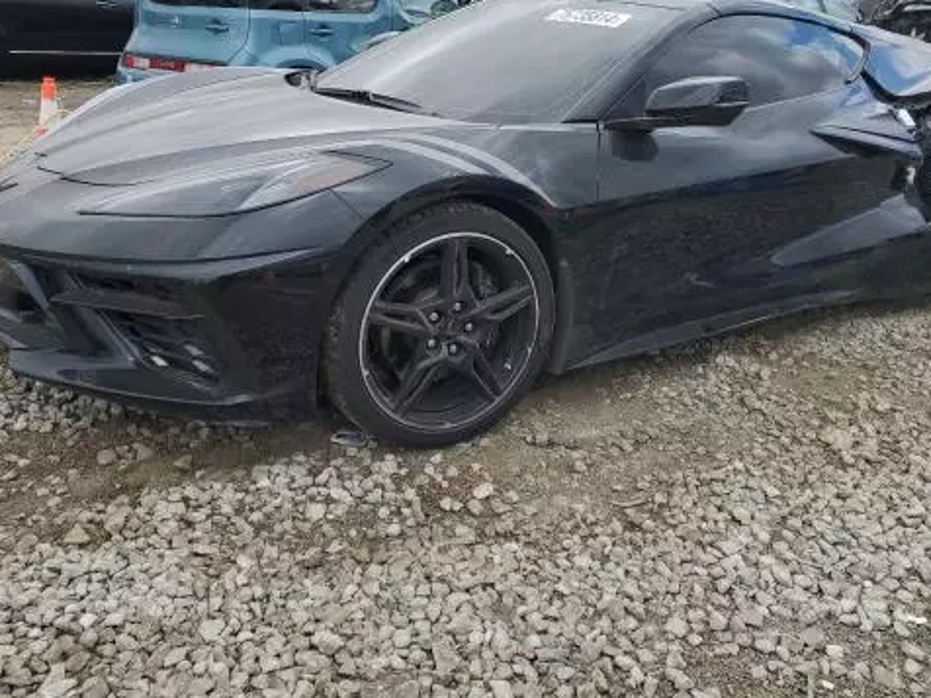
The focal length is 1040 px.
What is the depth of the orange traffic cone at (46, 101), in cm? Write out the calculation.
Endpoints: (46, 75), (40, 134)
Actual size ≈ 37.9 cm
Size in pixels = √((46 - 40)² + (134 - 75)²) = 59 px
Distance from the camera = focal length · actual size / size in pixels = 1040 · 37.9 / 59 = 668.1 cm
